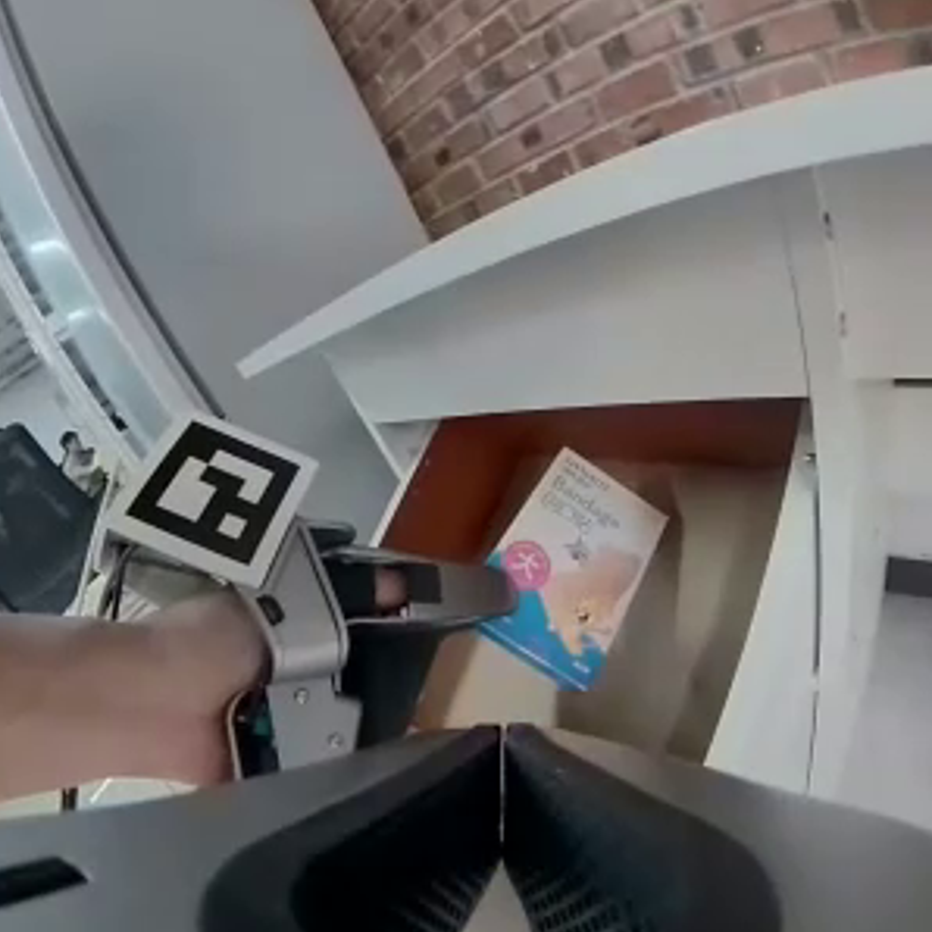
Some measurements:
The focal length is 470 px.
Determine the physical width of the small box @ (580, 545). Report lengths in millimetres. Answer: 87
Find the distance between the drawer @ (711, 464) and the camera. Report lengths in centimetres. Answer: 31.7
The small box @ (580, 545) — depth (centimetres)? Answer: 28.7
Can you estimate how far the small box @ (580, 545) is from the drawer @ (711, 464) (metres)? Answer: 0.117
